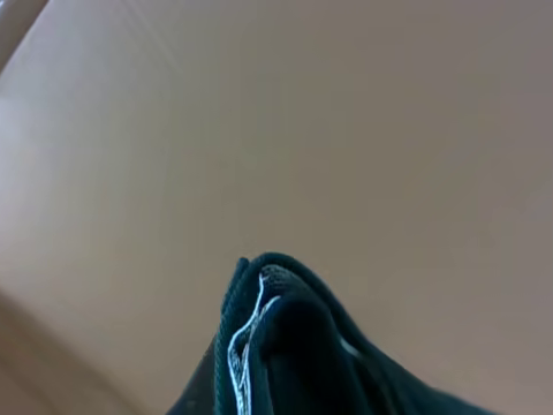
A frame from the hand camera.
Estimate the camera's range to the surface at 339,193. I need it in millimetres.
376 millimetres
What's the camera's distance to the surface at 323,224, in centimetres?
40.4 centimetres
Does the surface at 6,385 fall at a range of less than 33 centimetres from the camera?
No
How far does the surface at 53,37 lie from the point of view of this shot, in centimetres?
36.6 centimetres
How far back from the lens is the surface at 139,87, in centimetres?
36.9 centimetres
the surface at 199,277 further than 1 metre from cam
No
